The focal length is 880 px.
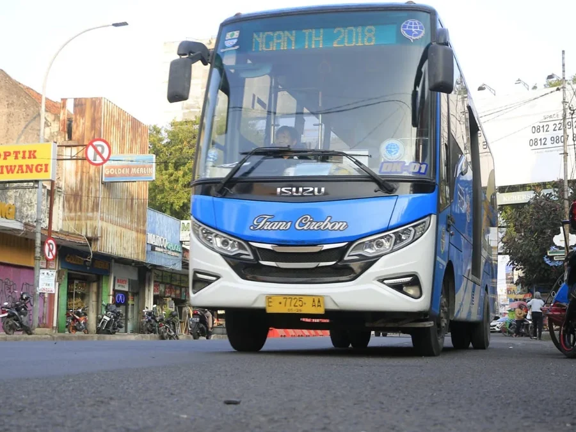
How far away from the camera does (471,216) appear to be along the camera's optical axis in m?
11.7

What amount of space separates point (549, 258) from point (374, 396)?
91.5 ft

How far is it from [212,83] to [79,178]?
25163 millimetres

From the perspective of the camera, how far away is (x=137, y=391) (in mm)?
4579

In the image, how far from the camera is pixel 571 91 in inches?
1962

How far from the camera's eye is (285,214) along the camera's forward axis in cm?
818

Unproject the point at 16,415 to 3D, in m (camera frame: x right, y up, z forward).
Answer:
(-1.09, -0.80, 3.59)

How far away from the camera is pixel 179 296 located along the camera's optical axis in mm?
46590

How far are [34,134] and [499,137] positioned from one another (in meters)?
28.5

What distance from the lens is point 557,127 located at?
49.6 meters

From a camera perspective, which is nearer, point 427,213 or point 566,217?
point 427,213

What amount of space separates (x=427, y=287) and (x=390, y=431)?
491cm

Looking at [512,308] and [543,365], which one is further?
[512,308]

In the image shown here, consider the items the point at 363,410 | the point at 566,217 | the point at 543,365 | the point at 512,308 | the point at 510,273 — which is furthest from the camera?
the point at 510,273

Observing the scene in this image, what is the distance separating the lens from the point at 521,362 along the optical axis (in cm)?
866

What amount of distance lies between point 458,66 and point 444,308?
3.55 meters

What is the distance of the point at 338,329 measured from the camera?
30.7 feet

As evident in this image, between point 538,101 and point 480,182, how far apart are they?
40472 mm

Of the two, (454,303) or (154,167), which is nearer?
(454,303)

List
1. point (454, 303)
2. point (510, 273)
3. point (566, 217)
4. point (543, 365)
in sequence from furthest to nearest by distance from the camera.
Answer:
point (510, 273) → point (566, 217) → point (454, 303) → point (543, 365)

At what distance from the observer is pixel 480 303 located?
12929mm

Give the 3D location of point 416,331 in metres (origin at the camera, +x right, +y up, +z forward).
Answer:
(1.32, -1.19, 9.05)

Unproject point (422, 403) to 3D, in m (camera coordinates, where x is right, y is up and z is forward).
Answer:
(0.65, -0.90, 4.23)
